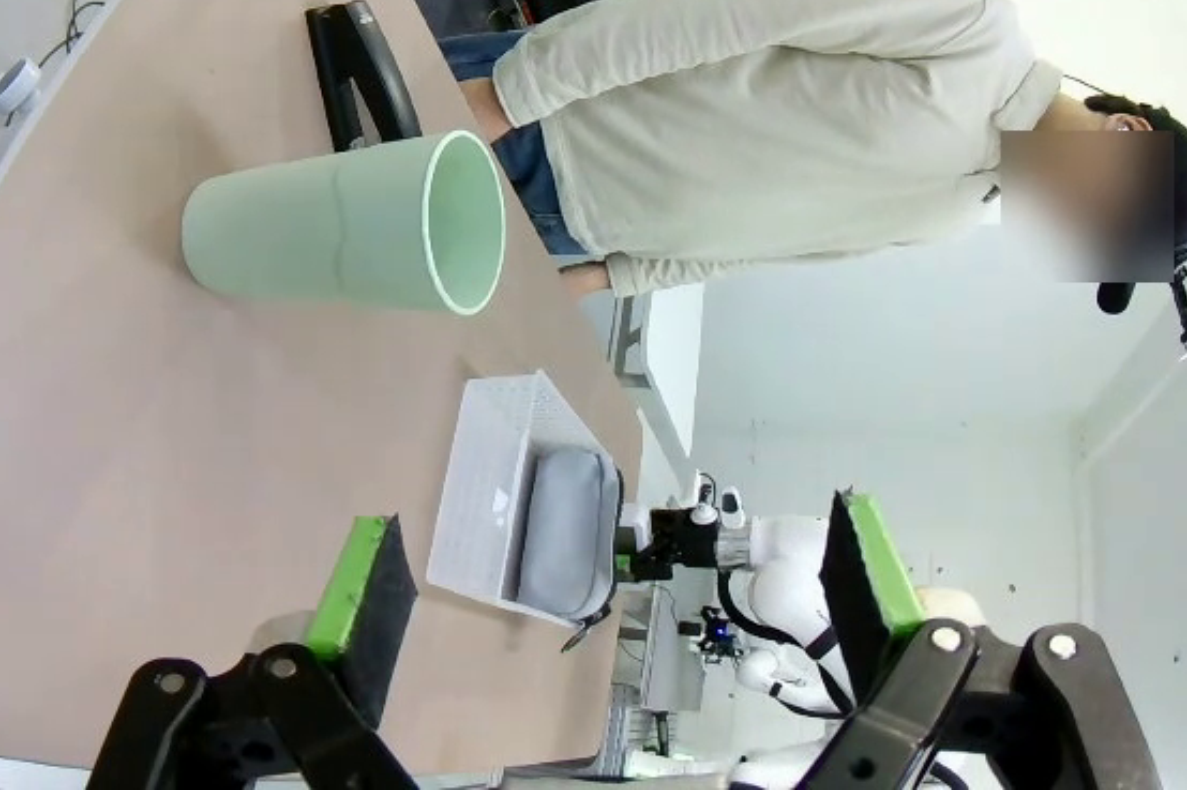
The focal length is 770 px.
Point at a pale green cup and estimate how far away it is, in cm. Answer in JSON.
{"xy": [393, 223], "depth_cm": 32.5}
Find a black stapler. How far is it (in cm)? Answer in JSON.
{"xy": [350, 46], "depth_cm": 47.8}
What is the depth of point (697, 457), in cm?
426.1
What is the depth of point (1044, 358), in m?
3.27
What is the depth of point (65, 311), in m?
0.31
